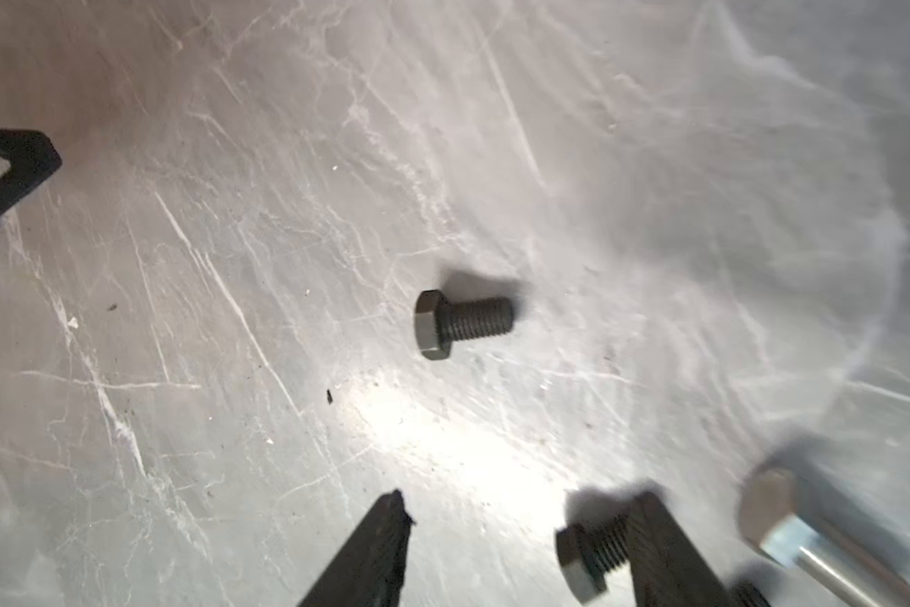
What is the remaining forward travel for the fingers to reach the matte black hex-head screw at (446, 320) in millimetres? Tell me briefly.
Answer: Around 79 mm to go.
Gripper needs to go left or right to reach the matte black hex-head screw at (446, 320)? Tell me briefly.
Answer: Looks like left.
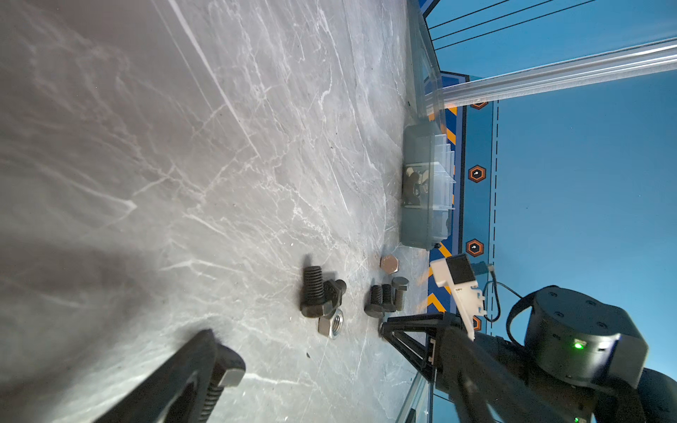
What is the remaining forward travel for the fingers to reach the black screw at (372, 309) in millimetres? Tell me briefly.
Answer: Around 140 mm to go.
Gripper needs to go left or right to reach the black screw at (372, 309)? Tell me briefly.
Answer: Looks like right.
